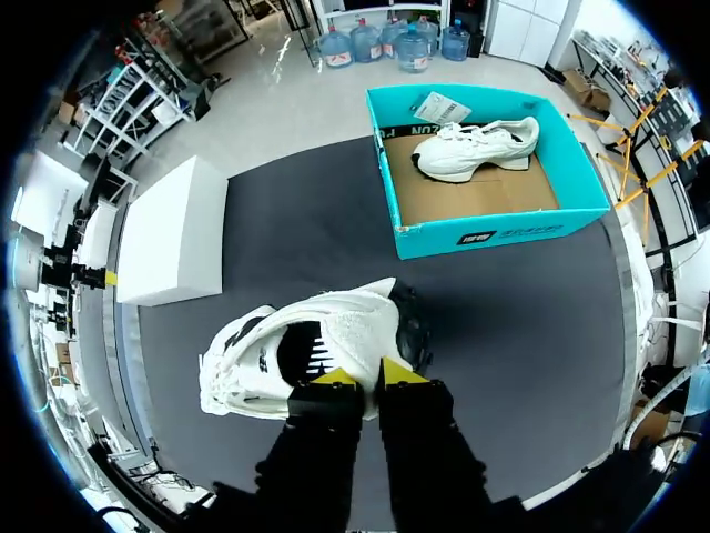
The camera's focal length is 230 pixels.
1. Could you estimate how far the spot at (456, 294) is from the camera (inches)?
15.7 inches.
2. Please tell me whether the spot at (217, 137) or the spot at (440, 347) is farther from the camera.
The spot at (217, 137).
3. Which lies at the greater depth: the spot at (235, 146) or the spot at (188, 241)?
The spot at (235, 146).
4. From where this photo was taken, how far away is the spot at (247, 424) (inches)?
15.7 inches.
